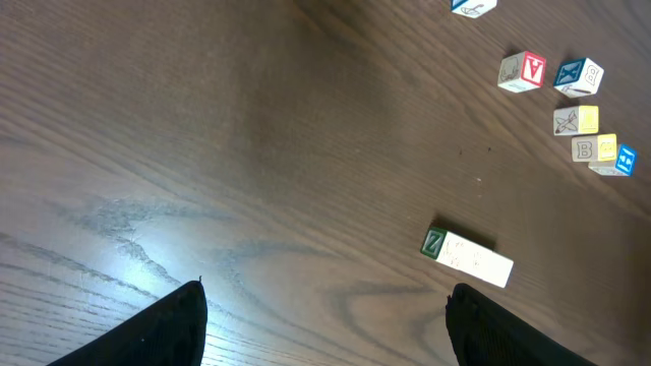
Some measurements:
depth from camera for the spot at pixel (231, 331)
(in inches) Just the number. 11.2
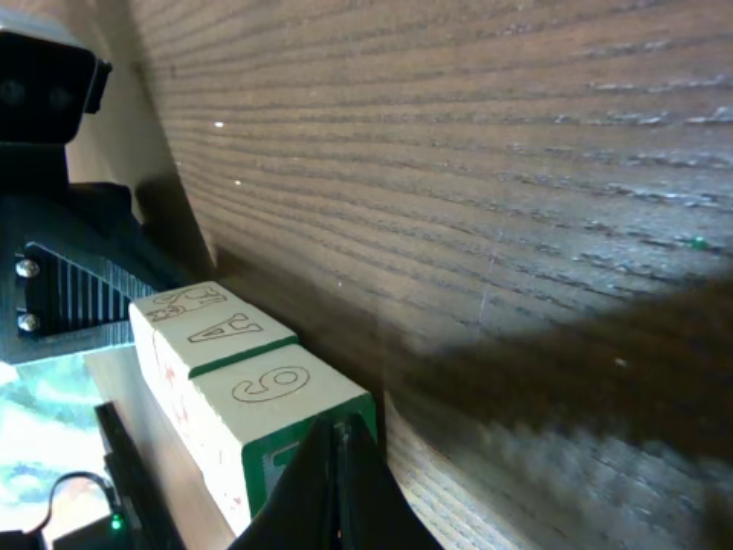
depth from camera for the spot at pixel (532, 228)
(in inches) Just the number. 2.6
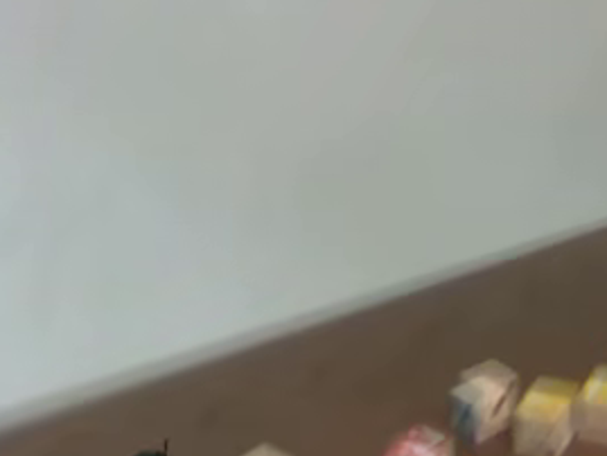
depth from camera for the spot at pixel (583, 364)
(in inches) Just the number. 21.8
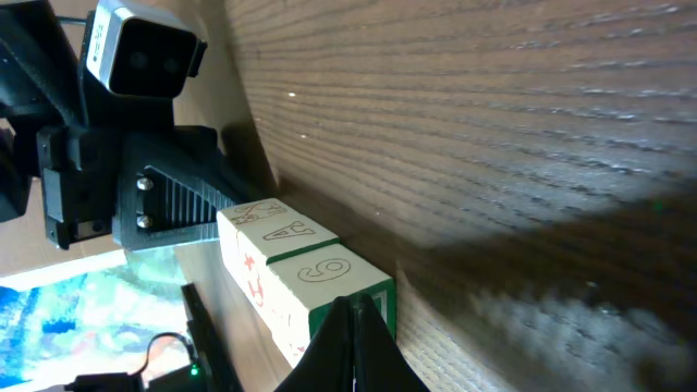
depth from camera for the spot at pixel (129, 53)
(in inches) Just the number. 6.7
